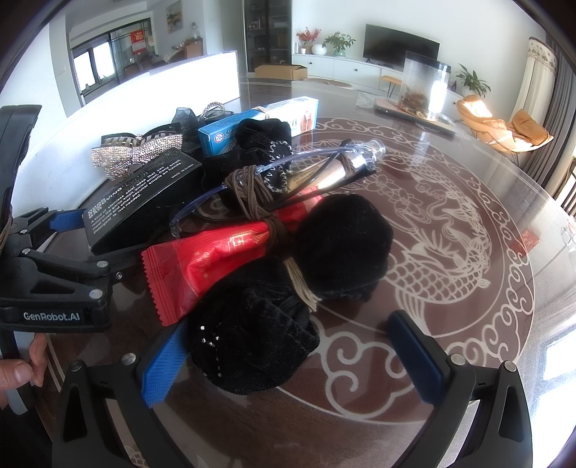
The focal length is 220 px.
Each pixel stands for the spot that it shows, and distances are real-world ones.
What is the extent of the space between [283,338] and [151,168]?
16.4 cm

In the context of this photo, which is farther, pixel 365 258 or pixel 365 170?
pixel 365 170

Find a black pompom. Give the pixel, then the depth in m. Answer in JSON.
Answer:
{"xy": [342, 245], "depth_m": 0.092}

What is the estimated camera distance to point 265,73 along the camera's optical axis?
2.23m

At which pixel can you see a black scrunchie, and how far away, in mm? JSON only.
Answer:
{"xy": [251, 345], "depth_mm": 77}

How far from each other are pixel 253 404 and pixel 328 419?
38 millimetres

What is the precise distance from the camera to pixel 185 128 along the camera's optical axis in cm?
19.3

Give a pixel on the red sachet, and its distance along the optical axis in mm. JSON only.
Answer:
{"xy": [212, 259], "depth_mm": 100}

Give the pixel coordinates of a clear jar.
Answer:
(423, 88)

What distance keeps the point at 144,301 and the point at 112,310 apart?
0.103 ft

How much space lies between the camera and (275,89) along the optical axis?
15.10 inches

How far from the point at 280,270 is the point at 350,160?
123mm

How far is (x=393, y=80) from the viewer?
1.71 metres

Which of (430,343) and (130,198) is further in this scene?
(130,198)

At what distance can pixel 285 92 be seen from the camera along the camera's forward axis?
36.9cm

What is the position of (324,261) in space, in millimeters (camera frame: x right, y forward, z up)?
(14, 93, -6)

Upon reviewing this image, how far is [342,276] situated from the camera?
9.1 centimetres

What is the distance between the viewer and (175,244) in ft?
0.33

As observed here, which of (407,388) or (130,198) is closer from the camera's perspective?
(407,388)

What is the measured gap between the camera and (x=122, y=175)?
155 millimetres

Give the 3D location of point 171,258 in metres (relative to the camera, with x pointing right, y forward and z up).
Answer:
(-0.060, 0.098, -0.006)
